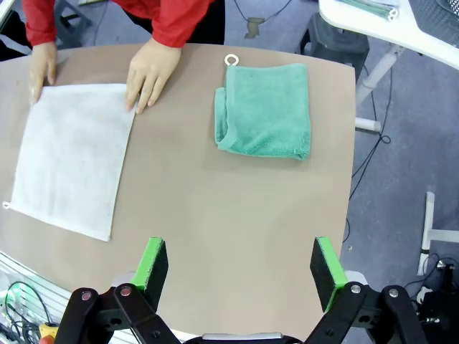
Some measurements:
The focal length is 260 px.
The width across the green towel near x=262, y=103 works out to 176mm.
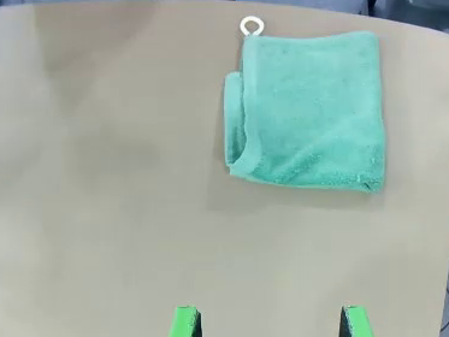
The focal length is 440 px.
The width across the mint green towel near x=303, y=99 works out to 175mm.
